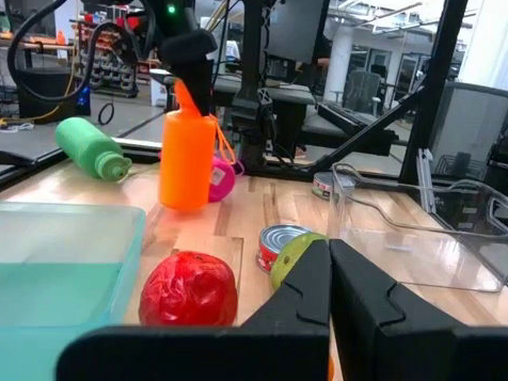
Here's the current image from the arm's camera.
Find the offset of the apple from the fingertip point, expressed in the gripper frame. Use cm. Count left and down and forward as positive.
=> 9.5, 10.8, 13.4
How far are the fingers' ends from the bottle (cm)?
=> 41.1
